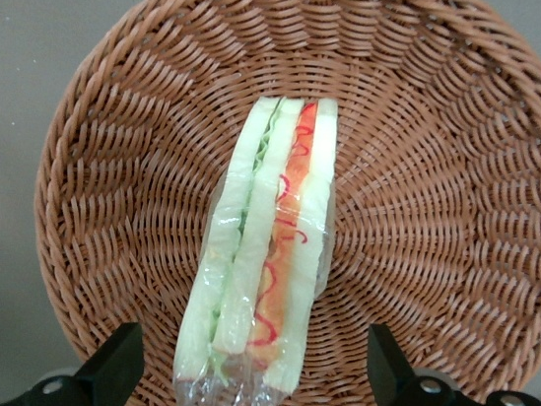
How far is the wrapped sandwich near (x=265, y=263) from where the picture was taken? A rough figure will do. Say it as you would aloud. Six inches.
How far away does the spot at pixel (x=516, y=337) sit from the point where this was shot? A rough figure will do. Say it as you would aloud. Eight inches.
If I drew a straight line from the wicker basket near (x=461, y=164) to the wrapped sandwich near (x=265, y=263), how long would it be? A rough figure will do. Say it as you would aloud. Six inches.
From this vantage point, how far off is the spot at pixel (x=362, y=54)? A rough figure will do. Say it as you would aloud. Nine inches.
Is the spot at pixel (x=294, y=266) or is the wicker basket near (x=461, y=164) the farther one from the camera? The wicker basket near (x=461, y=164).
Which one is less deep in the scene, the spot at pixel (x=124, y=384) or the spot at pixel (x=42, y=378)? The spot at pixel (x=124, y=384).
